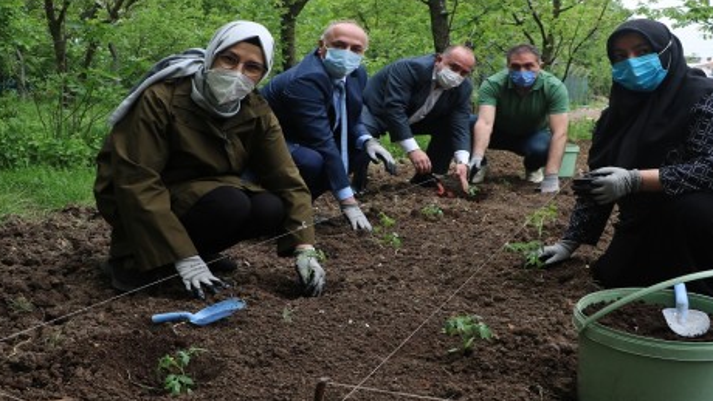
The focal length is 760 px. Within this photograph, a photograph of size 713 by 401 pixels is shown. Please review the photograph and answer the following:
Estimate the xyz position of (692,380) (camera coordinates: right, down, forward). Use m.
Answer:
(0.87, 0.47, 1.98)

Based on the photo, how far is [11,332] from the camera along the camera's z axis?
2650mm

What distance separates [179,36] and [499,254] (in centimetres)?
876

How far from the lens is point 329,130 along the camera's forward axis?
417 centimetres

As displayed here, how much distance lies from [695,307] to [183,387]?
5.26ft

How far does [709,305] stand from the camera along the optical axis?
2.35 meters

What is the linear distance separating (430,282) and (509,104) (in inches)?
106

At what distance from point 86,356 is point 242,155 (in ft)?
3.82

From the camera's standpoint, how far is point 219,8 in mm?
12137

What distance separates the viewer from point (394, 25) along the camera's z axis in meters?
13.0

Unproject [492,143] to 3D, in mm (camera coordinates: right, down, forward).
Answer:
(1092, -462, 6145)

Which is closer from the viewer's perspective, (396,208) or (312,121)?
(312,121)

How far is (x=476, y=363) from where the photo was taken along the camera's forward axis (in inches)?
98.6

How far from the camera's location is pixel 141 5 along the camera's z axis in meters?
11.4

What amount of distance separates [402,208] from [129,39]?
6.87 meters

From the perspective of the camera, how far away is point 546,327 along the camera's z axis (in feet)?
9.23

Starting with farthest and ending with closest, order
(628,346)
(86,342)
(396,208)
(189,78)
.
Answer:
1. (396,208)
2. (189,78)
3. (86,342)
4. (628,346)

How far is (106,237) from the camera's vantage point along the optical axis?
155 inches

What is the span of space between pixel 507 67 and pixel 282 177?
2763 millimetres

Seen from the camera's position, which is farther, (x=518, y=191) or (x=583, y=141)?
(x=583, y=141)

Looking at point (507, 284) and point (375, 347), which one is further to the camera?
point (507, 284)

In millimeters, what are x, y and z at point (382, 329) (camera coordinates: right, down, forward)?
(95, 480, 2826)

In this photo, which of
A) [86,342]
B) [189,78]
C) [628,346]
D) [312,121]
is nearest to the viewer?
[628,346]
